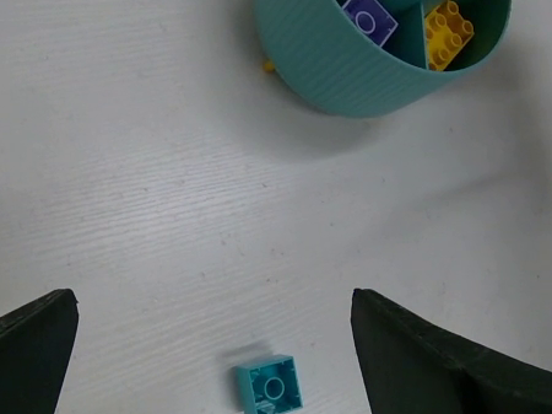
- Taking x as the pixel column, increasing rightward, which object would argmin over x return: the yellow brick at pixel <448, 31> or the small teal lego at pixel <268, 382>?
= the small teal lego
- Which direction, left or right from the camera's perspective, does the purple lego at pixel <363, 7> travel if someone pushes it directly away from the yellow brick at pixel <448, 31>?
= left
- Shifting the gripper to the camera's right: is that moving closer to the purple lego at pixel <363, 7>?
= yes
